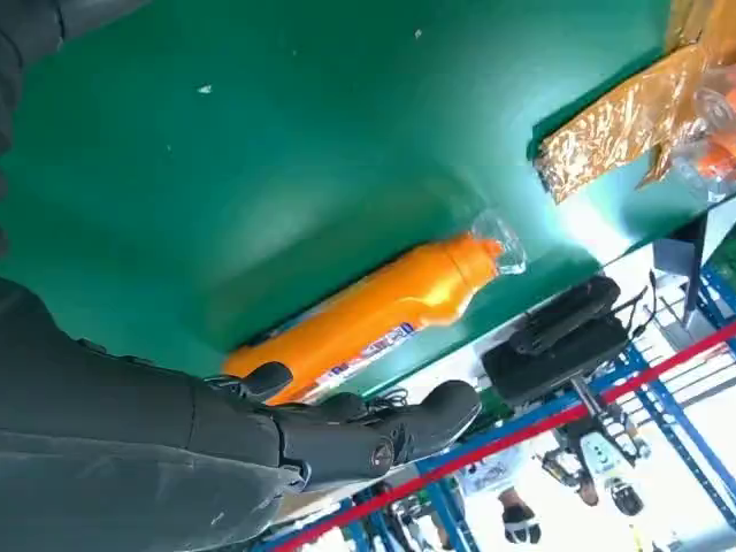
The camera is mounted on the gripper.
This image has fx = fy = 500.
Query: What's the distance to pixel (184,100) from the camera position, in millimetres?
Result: 228 millimetres
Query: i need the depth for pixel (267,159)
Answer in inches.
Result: 11.1 inches
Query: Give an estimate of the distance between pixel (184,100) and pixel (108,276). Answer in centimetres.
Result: 13.8 centimetres
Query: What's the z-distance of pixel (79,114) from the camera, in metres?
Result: 0.212 metres
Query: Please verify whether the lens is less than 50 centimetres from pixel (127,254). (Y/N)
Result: Y
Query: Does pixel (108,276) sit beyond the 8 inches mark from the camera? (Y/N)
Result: Y
